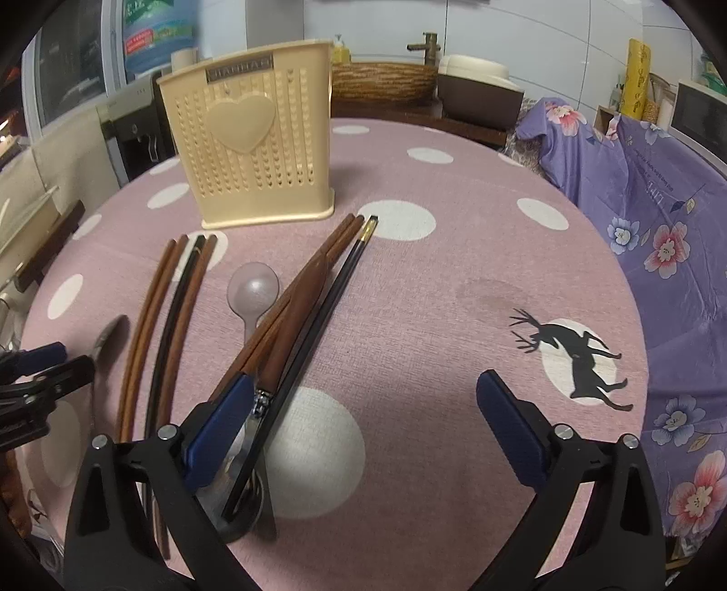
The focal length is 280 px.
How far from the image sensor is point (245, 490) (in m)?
0.094

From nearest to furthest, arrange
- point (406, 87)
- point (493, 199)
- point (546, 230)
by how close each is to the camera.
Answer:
point (546, 230)
point (493, 199)
point (406, 87)

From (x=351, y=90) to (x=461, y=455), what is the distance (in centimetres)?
84.7

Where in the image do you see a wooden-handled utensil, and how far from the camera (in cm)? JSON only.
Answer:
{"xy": [296, 318], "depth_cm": 15.2}

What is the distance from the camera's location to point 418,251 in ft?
0.705

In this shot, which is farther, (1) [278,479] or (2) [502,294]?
(2) [502,294]

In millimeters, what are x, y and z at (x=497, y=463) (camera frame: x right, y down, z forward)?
(65, 83, 107)

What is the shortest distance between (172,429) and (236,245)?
186mm

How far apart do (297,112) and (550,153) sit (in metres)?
0.667

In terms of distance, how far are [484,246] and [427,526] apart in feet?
0.690

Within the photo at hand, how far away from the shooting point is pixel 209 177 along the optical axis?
204 mm

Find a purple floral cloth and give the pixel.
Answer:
[659,205]

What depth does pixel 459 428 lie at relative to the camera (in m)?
0.122

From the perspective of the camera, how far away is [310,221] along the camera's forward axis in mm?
244

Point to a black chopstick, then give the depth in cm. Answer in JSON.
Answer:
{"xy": [311, 334], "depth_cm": 15.0}

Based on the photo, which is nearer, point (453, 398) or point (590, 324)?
point (453, 398)

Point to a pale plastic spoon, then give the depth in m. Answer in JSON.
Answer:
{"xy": [252, 291], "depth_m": 0.168}

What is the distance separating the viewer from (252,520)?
8.6 centimetres

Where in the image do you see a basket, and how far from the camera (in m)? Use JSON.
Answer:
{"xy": [386, 82], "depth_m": 0.603}

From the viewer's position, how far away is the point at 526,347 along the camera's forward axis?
15.3cm

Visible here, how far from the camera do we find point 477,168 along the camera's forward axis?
13.99 inches

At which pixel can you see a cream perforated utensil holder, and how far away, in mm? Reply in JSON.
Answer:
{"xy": [255, 137], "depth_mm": 180}

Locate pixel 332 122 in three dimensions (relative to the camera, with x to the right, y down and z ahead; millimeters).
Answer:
(-69, -369, 520)
